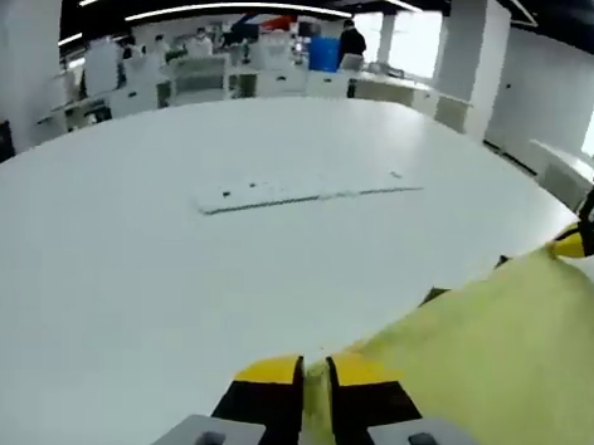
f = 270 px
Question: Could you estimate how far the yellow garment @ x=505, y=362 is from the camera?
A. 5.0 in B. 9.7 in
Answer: A

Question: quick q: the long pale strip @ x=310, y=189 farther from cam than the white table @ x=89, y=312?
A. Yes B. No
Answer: A

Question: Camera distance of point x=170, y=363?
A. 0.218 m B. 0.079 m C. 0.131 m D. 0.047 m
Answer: C

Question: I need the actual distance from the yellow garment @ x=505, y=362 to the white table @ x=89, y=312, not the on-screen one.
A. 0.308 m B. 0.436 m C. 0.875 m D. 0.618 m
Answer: A

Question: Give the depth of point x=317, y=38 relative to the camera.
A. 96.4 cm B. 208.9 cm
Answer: B

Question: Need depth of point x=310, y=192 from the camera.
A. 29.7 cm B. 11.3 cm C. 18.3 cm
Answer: A

